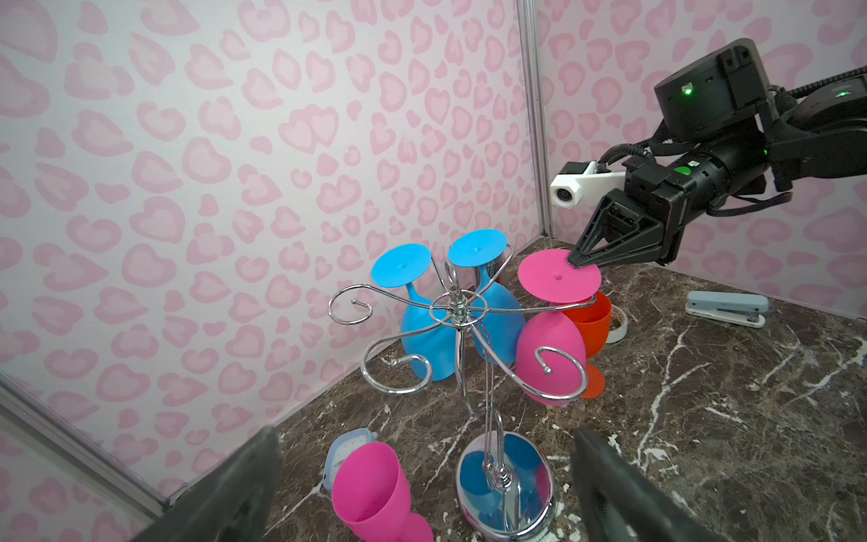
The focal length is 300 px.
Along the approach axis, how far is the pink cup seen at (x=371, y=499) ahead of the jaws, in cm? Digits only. 16.5
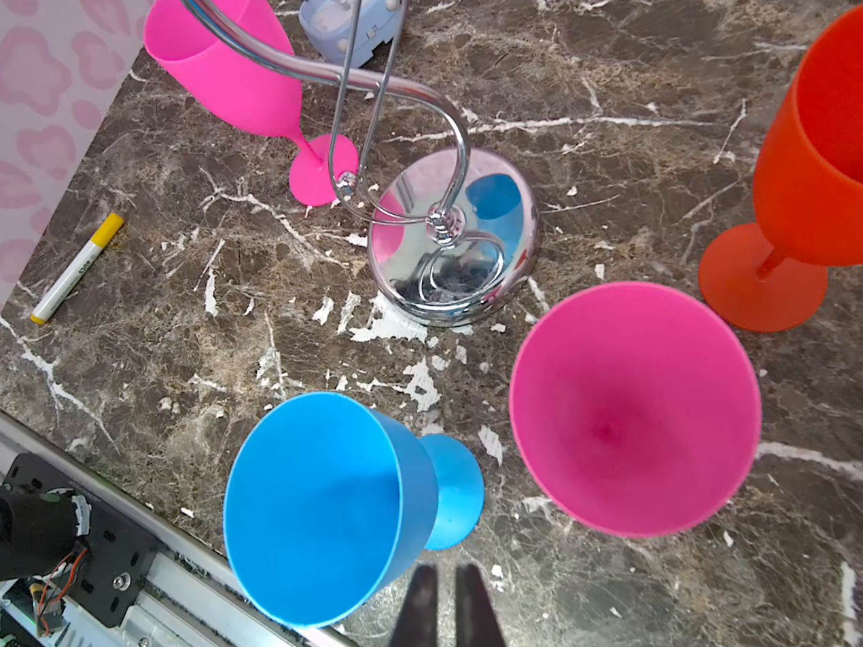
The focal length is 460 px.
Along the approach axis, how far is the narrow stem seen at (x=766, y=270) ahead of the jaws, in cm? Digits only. 22.0
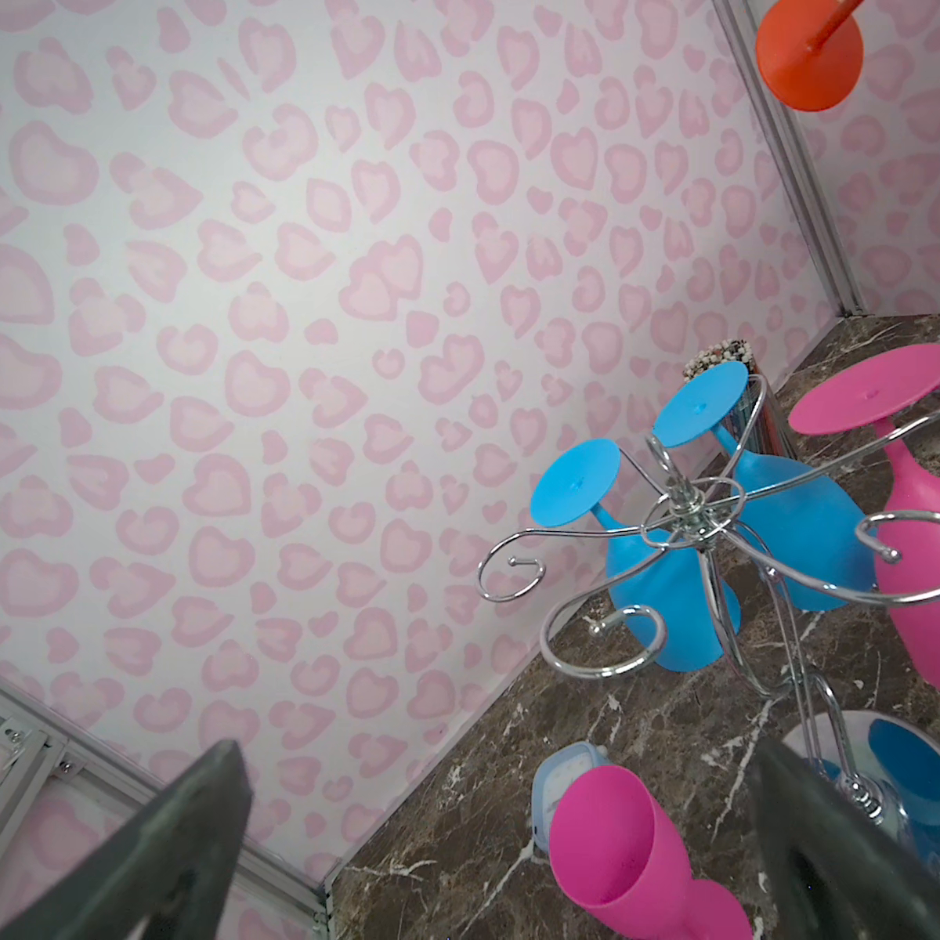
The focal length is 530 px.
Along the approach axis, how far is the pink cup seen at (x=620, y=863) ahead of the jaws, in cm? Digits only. 16.5
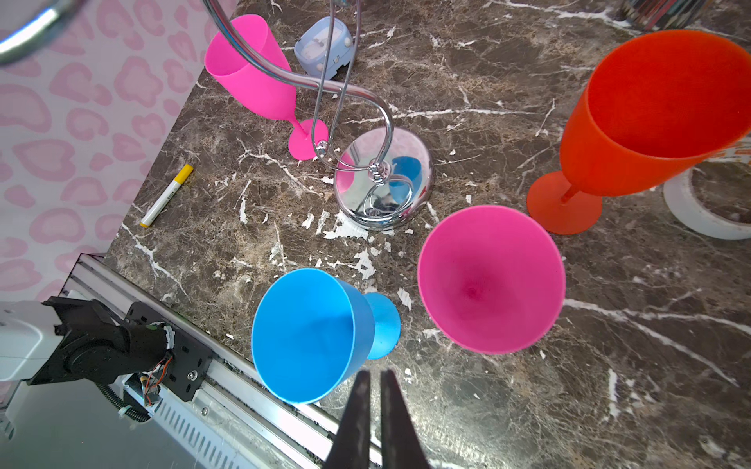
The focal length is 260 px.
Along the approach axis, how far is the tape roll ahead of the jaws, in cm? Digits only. 18.3
